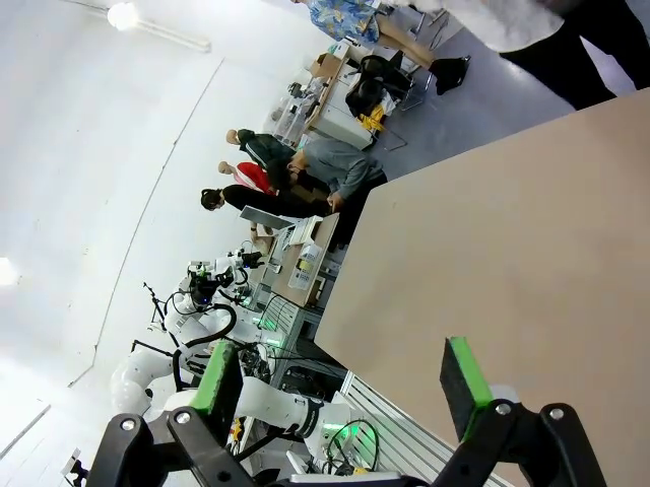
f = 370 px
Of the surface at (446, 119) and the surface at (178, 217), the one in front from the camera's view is the surface at (446, 119).
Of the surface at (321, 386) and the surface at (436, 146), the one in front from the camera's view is the surface at (321, 386).
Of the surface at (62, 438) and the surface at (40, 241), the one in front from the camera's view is the surface at (62, 438).
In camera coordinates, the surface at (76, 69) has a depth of 3.0 meters.
